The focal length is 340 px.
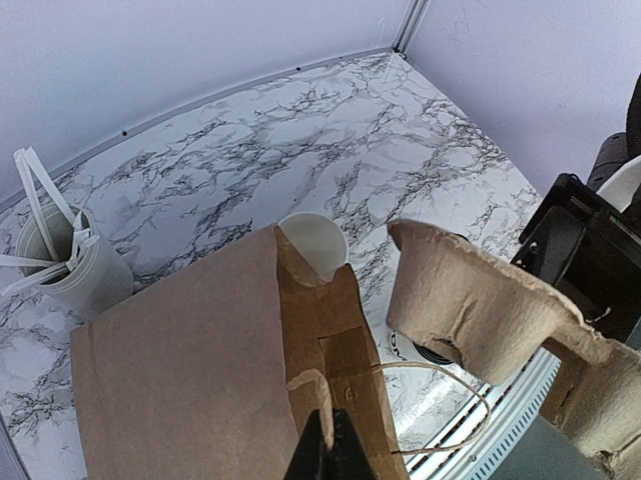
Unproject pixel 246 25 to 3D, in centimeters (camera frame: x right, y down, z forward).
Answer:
(-15.1, -41.8, 53.4)

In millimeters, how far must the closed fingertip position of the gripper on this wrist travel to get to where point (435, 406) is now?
423

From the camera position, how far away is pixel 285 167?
567 millimetres

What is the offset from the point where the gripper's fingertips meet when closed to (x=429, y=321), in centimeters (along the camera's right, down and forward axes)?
(4.2, -2.1, 4.3)

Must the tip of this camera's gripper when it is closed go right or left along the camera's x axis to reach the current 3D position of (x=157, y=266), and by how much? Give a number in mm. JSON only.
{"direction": "left", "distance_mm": 246}

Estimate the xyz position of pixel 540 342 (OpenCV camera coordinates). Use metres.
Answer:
(0.087, 0.039, 0.115)

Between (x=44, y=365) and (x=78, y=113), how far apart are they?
414mm

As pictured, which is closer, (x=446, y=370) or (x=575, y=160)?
(x=446, y=370)

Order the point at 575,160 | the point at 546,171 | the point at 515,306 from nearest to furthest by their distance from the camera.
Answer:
1. the point at 515,306
2. the point at 575,160
3. the point at 546,171

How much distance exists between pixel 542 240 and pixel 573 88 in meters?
0.676

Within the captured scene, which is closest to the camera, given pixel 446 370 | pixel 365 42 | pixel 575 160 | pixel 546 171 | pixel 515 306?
pixel 515 306

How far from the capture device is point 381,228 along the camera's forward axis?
0.551 metres

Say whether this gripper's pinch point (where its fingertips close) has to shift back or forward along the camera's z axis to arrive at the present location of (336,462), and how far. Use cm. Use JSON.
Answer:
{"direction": "back", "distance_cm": 2.7}

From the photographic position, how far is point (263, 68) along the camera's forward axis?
657 mm

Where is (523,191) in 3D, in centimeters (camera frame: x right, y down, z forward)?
(44.7, -12.5, 67.6)

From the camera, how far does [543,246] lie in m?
0.142

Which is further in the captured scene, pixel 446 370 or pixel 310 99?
pixel 310 99

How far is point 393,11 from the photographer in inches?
28.24

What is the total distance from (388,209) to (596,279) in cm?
43.0

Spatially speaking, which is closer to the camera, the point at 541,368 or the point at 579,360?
the point at 579,360

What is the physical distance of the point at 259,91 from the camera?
0.639 metres

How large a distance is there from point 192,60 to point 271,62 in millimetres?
191

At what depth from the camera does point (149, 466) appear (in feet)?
0.711

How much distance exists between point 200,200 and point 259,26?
1.192ft

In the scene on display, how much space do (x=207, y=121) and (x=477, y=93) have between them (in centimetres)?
65.8

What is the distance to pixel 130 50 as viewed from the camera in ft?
1.399

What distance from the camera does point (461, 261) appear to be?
0.406 feet
